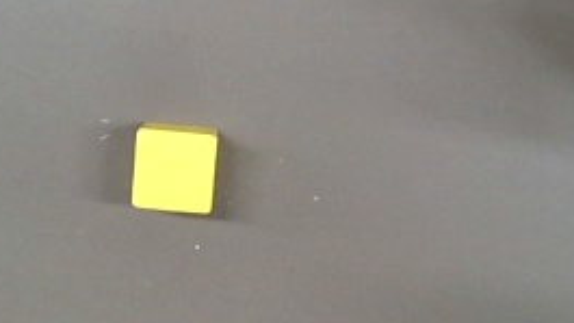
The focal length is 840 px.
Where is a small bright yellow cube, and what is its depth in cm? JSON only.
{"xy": [174, 157], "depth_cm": 51.6}
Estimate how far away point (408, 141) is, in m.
0.569
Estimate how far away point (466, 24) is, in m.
0.562
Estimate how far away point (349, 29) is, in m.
0.560
